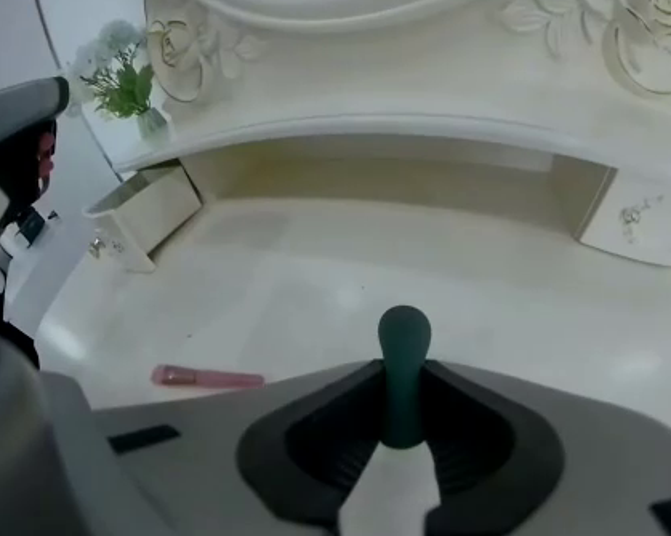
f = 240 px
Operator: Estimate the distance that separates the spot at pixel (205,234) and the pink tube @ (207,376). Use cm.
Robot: 16.3 cm.
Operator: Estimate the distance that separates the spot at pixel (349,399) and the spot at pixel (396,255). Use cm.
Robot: 11.4 cm.
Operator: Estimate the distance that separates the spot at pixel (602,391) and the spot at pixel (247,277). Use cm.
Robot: 25.7 cm.
